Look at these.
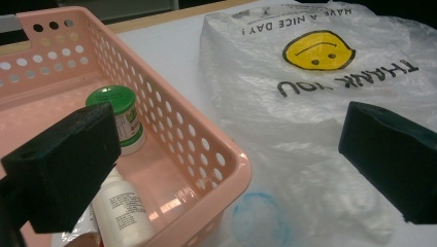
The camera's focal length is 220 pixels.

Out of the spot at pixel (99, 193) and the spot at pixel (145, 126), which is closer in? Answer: spot at pixel (99, 193)
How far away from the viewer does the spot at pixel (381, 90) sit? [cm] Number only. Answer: 31.8
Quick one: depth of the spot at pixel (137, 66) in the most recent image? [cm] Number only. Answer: 18.5
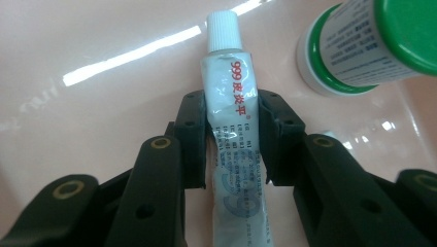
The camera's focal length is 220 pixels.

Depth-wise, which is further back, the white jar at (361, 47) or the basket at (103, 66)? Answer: basket
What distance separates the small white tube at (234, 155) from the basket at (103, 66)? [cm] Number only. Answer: 7.6
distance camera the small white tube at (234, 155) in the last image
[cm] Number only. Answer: 9.8
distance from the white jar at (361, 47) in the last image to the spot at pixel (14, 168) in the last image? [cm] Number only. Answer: 15.4
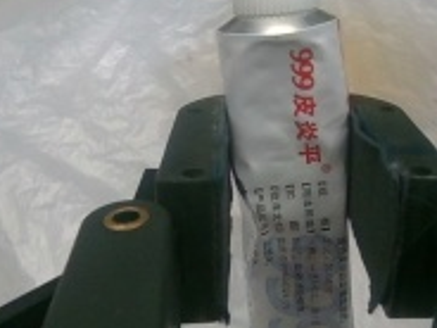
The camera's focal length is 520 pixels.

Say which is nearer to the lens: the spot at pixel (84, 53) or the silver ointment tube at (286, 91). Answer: silver ointment tube at (286, 91)
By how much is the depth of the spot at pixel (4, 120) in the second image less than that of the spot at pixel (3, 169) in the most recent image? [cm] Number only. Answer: 12.9
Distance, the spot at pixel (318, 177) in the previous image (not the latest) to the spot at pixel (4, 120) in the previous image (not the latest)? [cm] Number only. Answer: 14.0
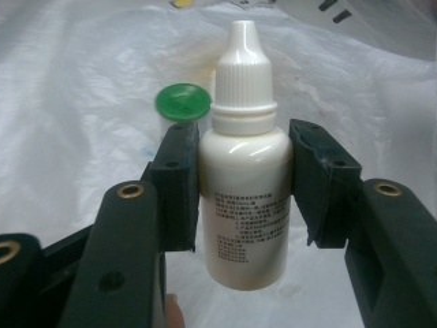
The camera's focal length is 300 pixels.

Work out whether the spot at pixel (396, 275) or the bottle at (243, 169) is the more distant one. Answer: bottle at (243, 169)
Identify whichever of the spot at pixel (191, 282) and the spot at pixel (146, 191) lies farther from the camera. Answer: spot at pixel (191, 282)
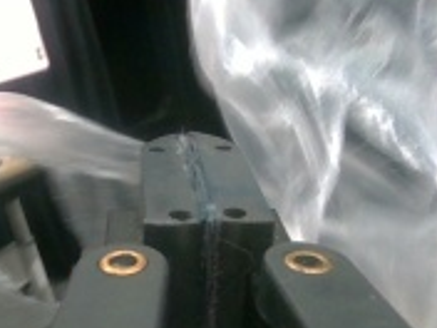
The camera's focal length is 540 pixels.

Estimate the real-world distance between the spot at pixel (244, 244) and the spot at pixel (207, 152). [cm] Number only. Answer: 3.4
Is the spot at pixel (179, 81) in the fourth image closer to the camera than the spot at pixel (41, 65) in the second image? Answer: no
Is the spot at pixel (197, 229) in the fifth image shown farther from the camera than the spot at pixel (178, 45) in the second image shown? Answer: no
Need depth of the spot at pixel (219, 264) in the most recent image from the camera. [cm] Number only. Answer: 8.9
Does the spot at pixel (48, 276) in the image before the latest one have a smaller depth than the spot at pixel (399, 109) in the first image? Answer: yes
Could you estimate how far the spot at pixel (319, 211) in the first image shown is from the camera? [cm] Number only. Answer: 18.9
